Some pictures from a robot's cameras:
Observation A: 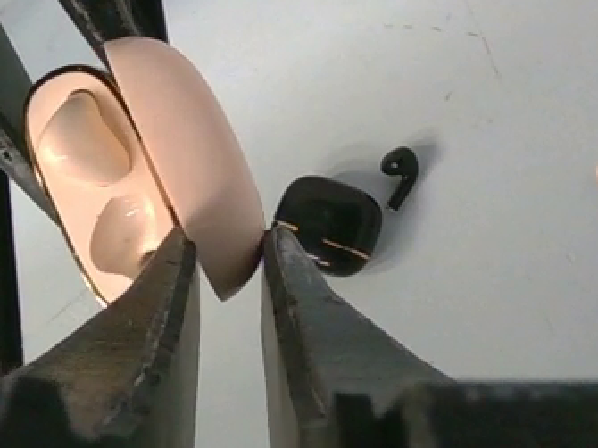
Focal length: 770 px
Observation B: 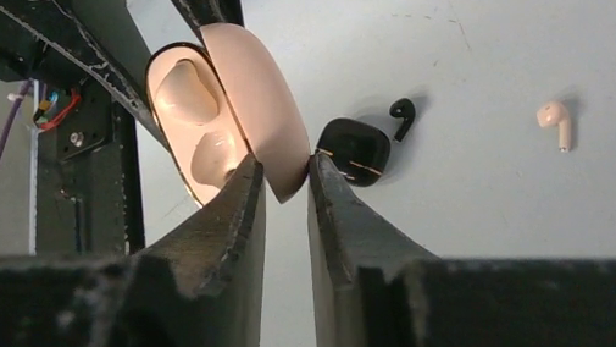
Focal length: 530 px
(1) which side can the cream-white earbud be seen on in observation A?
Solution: left
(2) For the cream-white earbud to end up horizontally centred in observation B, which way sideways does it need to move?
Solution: right
